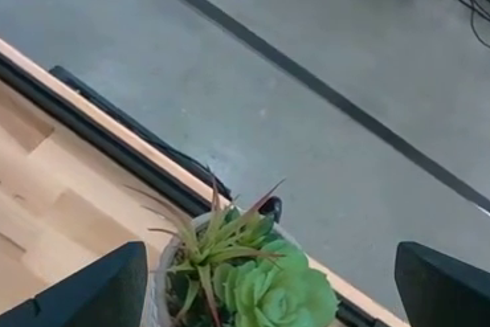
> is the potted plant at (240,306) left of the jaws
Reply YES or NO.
YES
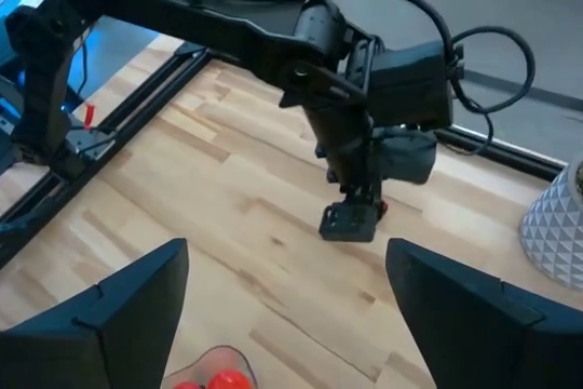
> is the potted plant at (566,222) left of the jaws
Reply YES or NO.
NO
